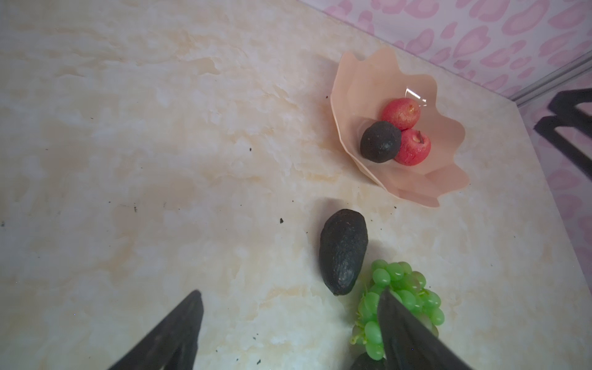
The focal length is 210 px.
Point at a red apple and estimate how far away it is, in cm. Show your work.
Location: (416, 144)
Edges: (409, 165), (419, 131)
Span in pixels = √((419 - 409)² + (165 - 131)²) = 35 px
True span ≈ 5.2 cm
Distance = focal length × true span / span in pixels = 210 × 5.2 / 35 = 31.2 cm
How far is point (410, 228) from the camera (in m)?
0.331
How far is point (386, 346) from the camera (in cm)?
8.7
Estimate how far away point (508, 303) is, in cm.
35.5
